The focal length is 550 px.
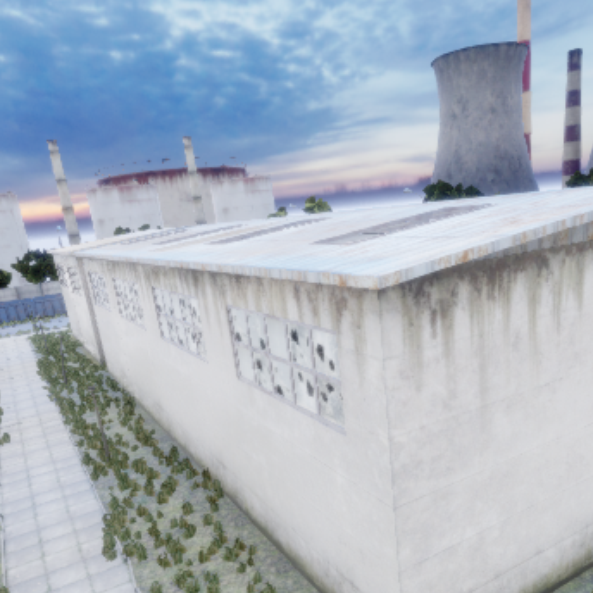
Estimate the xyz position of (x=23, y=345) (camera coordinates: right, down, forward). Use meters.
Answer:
(-25.17, 5.00, 53.07)

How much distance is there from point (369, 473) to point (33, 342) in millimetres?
49802

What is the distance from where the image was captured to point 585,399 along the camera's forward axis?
11.5 meters

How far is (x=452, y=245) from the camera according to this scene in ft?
30.5

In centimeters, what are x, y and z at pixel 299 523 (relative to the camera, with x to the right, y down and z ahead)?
(7, 573, 1316)

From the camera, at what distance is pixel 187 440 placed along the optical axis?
2205cm

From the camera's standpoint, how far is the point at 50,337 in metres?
55.6

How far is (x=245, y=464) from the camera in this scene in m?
16.0

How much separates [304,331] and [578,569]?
1121 inches

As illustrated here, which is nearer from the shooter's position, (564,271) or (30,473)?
(564,271)

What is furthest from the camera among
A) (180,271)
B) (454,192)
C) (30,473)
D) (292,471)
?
(454,192)

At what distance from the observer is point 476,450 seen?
10.0 metres

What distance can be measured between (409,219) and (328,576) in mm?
9452

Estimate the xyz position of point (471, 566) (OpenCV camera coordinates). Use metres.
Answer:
(3.57, 5.49, 10.27)

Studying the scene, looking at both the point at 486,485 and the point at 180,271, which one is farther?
the point at 180,271

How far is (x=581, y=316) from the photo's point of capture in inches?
438

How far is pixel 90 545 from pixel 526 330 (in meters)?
14.3

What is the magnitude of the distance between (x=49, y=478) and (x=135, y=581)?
966 cm

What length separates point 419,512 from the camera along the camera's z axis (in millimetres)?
9483

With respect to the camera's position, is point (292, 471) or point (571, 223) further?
point (292, 471)

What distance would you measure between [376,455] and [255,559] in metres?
7.33

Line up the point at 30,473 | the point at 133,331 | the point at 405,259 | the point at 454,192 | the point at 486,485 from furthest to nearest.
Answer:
the point at 454,192
the point at 133,331
the point at 30,473
the point at 486,485
the point at 405,259

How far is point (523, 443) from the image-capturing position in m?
10.6
